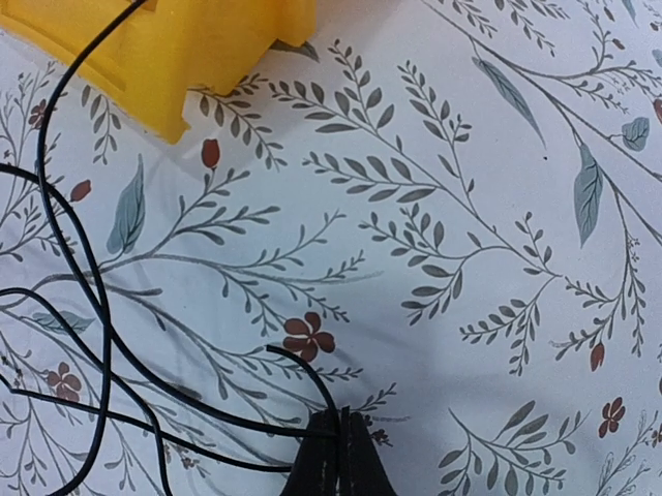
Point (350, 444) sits 7.4 centimeters from the camera.
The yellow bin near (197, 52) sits 6.1 centimeters from the camera.
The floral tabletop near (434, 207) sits 10.6 centimeters from the camera.
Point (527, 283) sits 10.5 centimeters from the camera.
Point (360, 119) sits 10.8 centimeters from the camera.
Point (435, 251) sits 10.4 centimeters from the camera.
